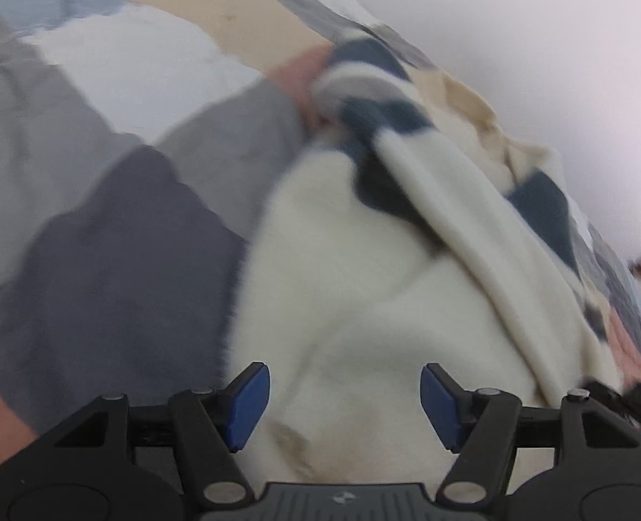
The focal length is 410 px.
- sensor-to-patchwork quilt at pixel (74,165) distance: 7.2 inches.
- more remote of the large cream sweater at pixel (358,294) and point (260,65): Point (260,65).
- point (363,394) z-depth: 7.8 inches.
- distant one of point (593,202), point (141,40): Point (593,202).
- spatial distance the patchwork quilt at pixel (74,165) to the large cream sweater at pixel (358,294): 6.8 inches.
- point (70,109) minus point (574,426) depth: 4.7 inches.
- point (593,202) → point (310,302) length: 52.6 inches.
- depth at point (310,302): 8.7 inches.
